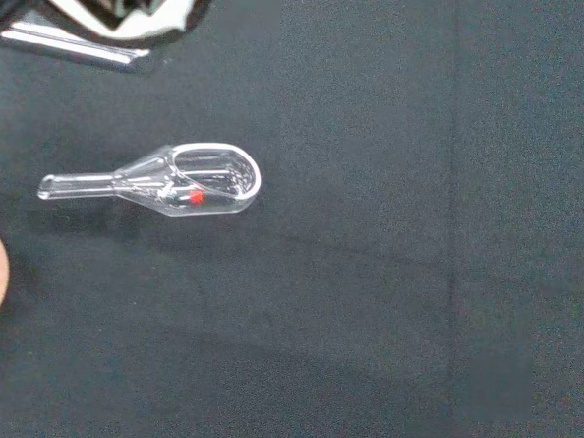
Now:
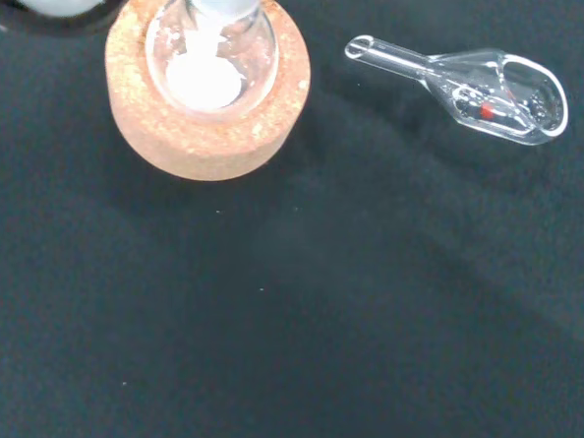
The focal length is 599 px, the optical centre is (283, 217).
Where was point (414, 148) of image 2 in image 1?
[136, 252]
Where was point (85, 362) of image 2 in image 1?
out of view
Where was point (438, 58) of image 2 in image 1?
[122, 170]
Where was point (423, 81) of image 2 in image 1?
[118, 193]
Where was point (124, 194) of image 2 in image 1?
out of view
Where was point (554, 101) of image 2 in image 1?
[245, 168]
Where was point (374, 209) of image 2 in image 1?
[109, 322]
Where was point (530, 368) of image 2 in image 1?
[299, 408]
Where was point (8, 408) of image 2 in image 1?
out of view
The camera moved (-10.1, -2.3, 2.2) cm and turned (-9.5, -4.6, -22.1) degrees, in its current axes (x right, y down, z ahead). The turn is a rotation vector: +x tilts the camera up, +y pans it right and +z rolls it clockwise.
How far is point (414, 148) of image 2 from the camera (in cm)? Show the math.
In image 1: (136, 252)
Lens distortion: small
Without the rotation = (136, 252) rotated by (9.5, 4.6, 22.1) degrees = (200, 106)
Parallax in x = 200 - 414 = -214 px
Pixels from centre = 200 - 283 = -83 px
Depth = (focal length * move right - pixels from centre * move ahead) / parallax = (599 * (-10.1) - (-83) * 2.2) / (-214) = (-6049.9 - (-182.6)) / (-214) = -5867.3 / (-214) = 27.4 cm
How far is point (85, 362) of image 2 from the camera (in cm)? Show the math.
In image 1: out of view, so can't triangulate
Depth: about 22.0 cm
